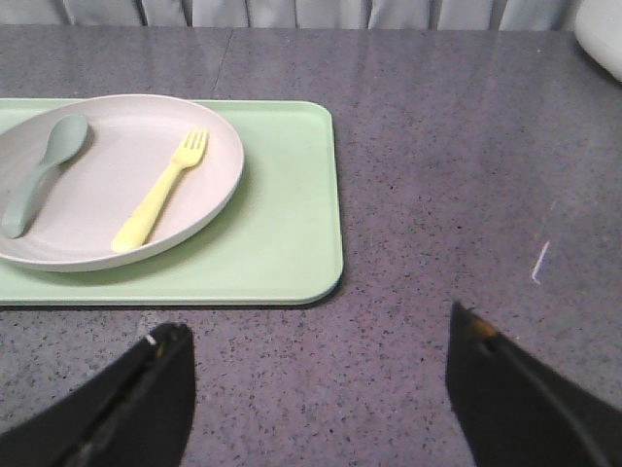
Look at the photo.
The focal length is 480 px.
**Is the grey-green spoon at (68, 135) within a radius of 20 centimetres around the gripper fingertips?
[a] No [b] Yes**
a

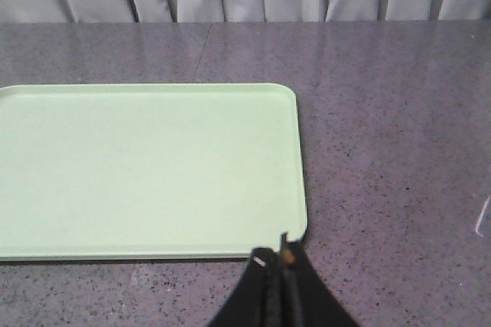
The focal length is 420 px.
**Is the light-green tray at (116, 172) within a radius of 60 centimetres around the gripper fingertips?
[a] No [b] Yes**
b

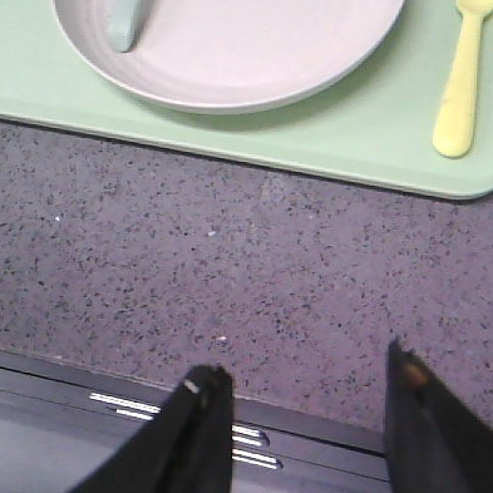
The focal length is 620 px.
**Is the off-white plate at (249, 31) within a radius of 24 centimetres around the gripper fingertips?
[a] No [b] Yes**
a

